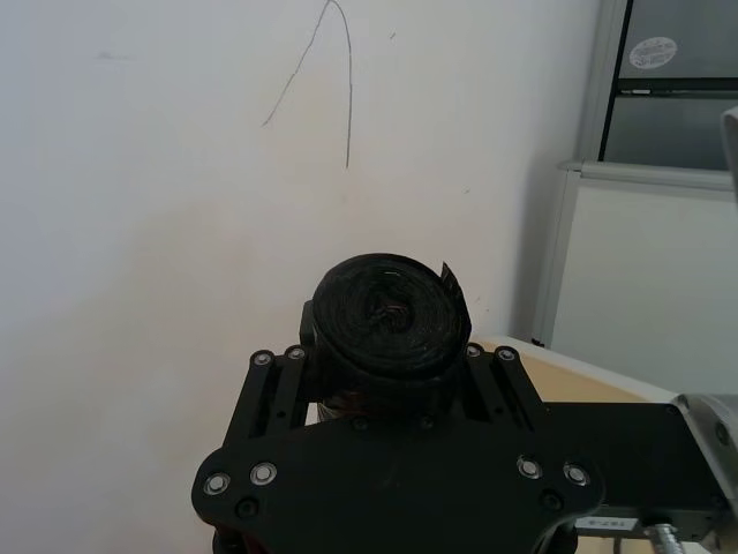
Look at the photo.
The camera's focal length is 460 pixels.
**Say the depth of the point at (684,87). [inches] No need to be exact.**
Roughly 49 in

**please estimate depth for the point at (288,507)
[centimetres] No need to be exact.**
Roughly 10 cm

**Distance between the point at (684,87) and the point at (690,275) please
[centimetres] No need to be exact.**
Roughly 74 cm

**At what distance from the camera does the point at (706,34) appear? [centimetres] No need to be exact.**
Roughly 119 cm

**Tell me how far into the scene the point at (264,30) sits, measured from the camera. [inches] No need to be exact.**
Roughly 11 in

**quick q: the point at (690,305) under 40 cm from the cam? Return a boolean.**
False

